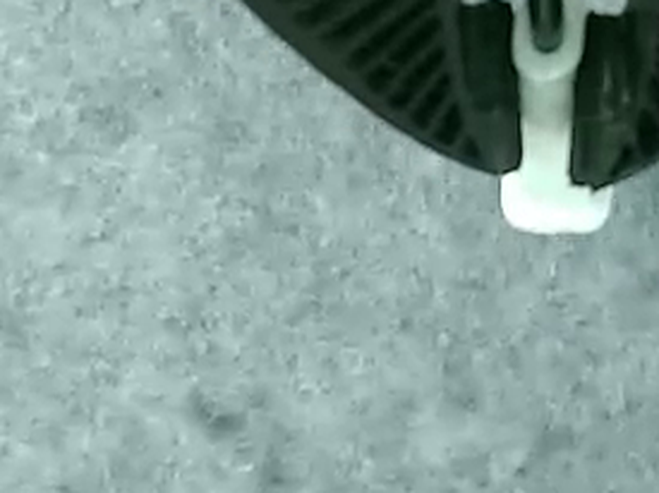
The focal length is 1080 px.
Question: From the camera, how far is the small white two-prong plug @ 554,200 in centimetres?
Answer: 14.3

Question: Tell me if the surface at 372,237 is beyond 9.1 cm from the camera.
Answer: yes

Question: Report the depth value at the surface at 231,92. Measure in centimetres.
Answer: 19.1

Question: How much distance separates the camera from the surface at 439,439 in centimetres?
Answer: 17.8

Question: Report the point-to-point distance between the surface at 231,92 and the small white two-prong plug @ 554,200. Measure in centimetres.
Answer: 6.9

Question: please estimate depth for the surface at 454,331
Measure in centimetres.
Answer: 18.0

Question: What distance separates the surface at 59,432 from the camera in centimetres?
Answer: 18.8

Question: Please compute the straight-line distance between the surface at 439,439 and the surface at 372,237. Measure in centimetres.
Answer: 3.6

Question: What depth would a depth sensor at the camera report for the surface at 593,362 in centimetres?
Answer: 17.5

